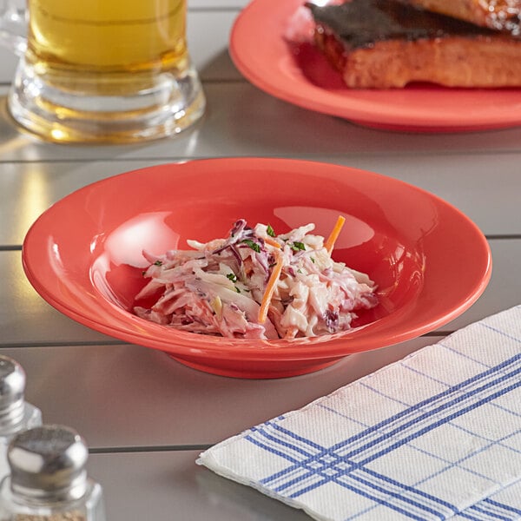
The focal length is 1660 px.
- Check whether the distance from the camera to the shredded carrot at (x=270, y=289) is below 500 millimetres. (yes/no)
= No
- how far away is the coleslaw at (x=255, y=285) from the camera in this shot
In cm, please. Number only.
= 83.7
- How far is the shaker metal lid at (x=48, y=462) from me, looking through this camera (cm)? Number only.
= 63.9
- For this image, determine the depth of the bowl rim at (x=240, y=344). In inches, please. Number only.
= 30.6
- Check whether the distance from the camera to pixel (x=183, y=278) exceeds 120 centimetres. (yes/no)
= No
